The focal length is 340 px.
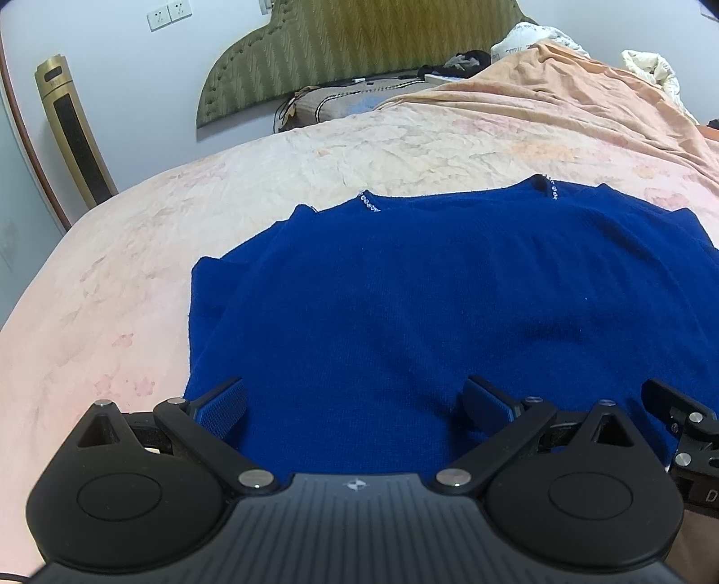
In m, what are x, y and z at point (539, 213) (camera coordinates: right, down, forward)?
(0.154, -0.071, 0.246)

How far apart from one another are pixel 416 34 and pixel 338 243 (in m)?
1.536

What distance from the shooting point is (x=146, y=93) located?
0.942 metres

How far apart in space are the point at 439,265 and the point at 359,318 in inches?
2.65

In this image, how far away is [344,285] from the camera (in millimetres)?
220

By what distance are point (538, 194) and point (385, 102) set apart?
490 millimetres

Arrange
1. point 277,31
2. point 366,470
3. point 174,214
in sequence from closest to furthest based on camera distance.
1. point 366,470
2. point 174,214
3. point 277,31

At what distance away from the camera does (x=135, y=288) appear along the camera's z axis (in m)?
0.285

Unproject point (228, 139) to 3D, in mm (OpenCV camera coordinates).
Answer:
(-529, -664, 1218)

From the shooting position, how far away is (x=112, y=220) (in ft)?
1.487

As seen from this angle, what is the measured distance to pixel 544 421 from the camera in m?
0.079

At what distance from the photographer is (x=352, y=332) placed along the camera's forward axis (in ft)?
0.638

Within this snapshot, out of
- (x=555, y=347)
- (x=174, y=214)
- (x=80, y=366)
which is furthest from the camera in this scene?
(x=174, y=214)

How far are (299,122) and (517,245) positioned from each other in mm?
1128

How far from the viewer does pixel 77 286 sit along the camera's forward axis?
318 mm

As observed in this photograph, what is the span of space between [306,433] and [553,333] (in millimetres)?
148

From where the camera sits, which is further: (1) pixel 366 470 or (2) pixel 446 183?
(2) pixel 446 183

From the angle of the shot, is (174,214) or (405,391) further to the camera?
(174,214)

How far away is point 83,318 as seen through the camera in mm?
268

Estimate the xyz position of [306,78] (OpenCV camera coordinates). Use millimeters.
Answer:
(-202, -910, 1165)

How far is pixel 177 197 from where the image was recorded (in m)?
0.441

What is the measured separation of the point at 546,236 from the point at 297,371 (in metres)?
0.197

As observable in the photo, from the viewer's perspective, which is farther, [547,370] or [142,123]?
[142,123]
